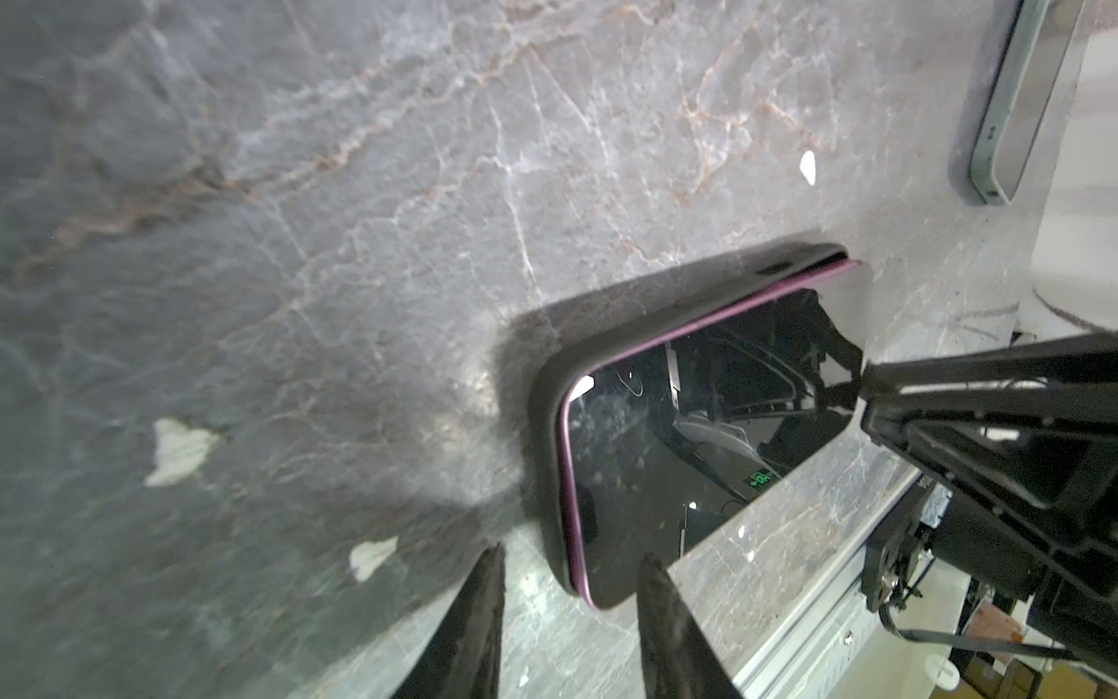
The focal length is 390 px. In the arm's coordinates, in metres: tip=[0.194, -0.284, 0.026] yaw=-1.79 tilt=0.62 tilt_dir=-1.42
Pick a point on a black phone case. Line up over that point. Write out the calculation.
Black phone case: at (778, 263)
Going straight down, the gripper lands at: (540, 537)
Error right in the picture ≈ 0.097 m
Error up in the picture ≈ 0.065 m
Picture right, in the arm's axes = (cos(yaw), sin(yaw)) = (cos(-1.79), sin(-1.79)) = (-0.217, -0.976)
Picture up, in the arm's axes = (-sin(yaw), cos(yaw)) = (0.976, -0.217)
Move = error right · picture right + error up · picture up = 0.097 · (-0.217, -0.976) + 0.065 · (0.976, -0.217) = (0.042, -0.109) m
Goal = tip + move = (0.194, -0.284) + (0.042, -0.109) = (0.236, -0.393) m
Length of the move = √(0.042² + (-0.109)²) = 0.117 m
Lined up to begin with (within 0.02 m)? 0.117 ≥ 0.02, so no
